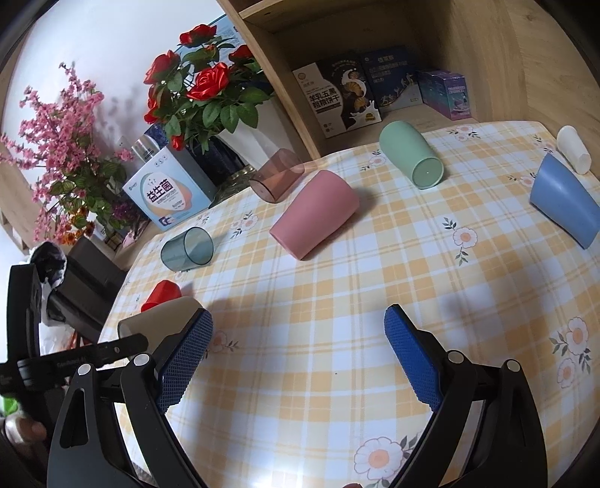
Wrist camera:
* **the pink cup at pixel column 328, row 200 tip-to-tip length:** 107 mm
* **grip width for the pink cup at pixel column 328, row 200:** 63 mm
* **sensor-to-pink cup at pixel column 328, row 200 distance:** 266 mm
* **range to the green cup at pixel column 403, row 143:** 275 mm
